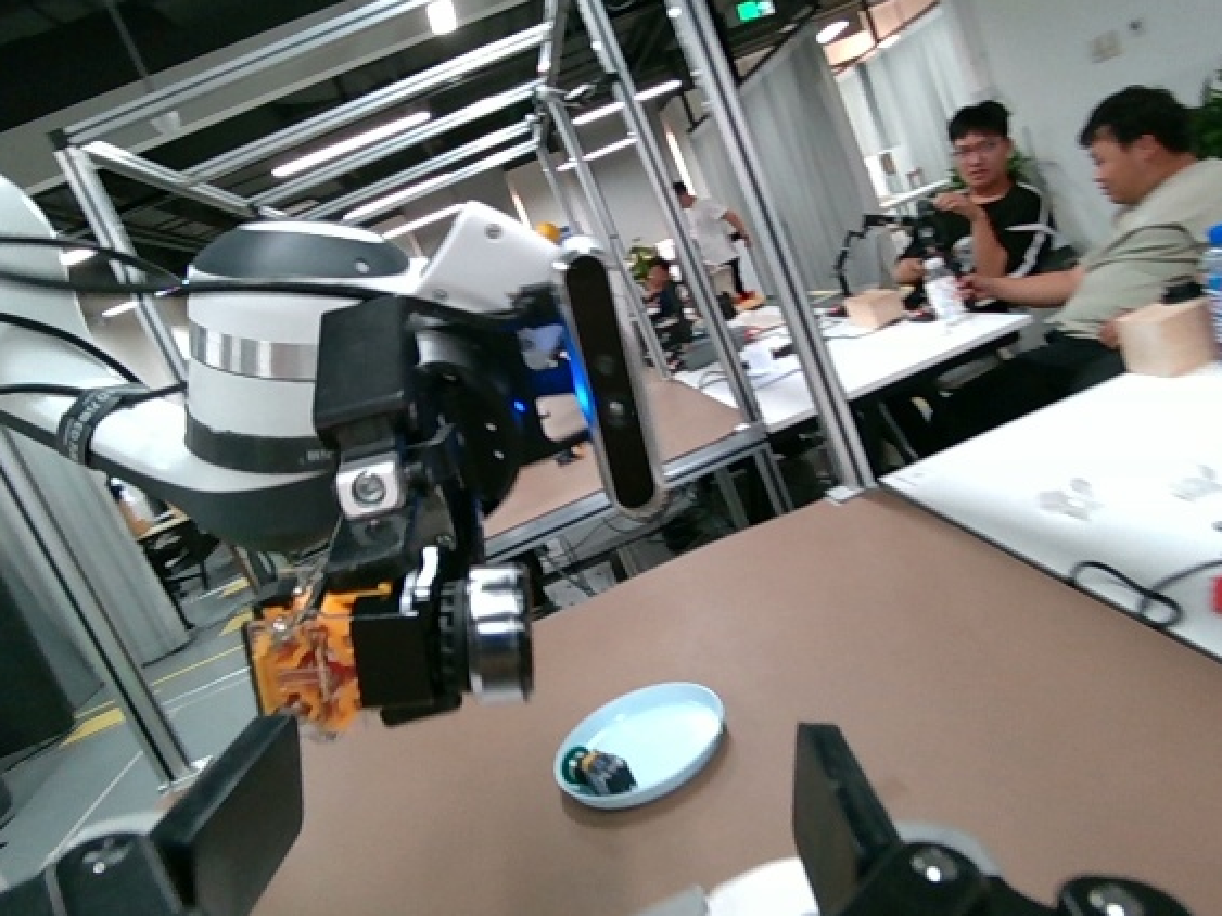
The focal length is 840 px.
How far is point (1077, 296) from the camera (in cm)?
219.9
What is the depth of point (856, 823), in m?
0.115
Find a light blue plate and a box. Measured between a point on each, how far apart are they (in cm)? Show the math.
Light blue plate: pixel (660, 728), depth ≈ 88.8 cm
Box: pixel (1162, 337), depth ≈ 128.4 cm
Gap across the image ≈ 92.1 cm
Depth gap = 128.4 - 88.8 = 39.6 cm
Straight-line distance = √(gap across the image² + depth gap²) = √(92.1² + 39.6²) = 100.3 cm
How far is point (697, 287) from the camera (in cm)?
201.4
